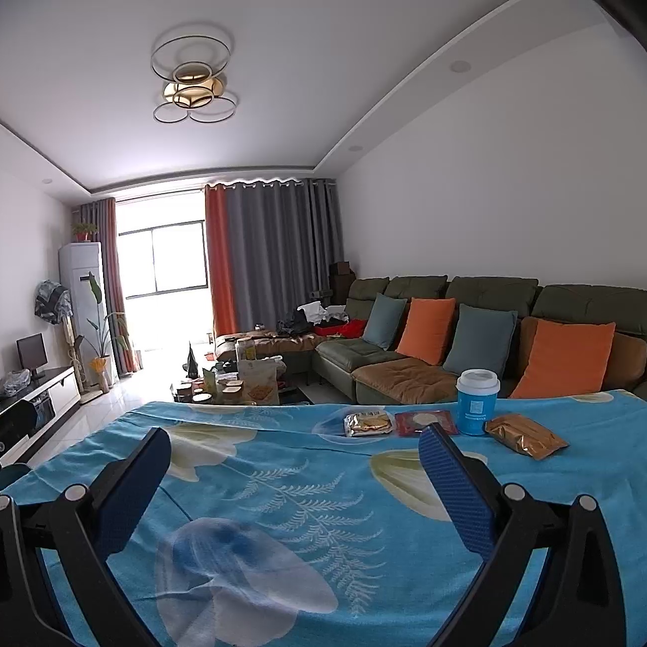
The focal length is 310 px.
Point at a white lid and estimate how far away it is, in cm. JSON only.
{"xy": [478, 382], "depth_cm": 32.0}
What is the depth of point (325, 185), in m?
3.704
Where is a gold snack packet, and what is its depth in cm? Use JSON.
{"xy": [525, 437], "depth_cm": 26.8}
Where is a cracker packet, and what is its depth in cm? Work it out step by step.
Pixel: (367, 423)
Opposite edges: (343, 426), (391, 422)
Size in the image = √((391 − 343)² + (426 − 422)²) = 48 px
True size ≈ 6.4 cm
Distance = focal length × true size ÷ size in the image = 310 × 6.4 ÷ 48 = 41.3 cm
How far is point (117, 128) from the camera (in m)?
1.708
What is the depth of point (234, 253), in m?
3.589
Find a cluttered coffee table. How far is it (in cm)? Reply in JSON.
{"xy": [240, 383], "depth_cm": 118.0}
